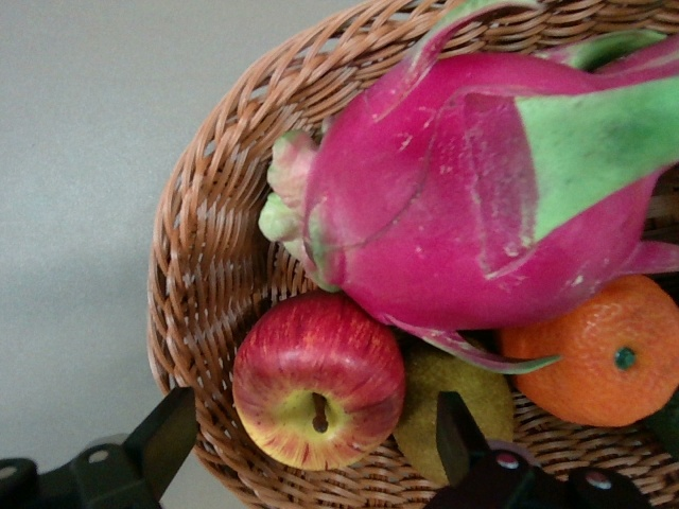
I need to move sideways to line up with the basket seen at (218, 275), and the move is 4 cm left.
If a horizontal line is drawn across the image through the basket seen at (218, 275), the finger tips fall below it.
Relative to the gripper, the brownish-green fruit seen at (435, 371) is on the right.
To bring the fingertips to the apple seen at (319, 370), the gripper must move 0 cm right, 2 cm up and 1 cm back.
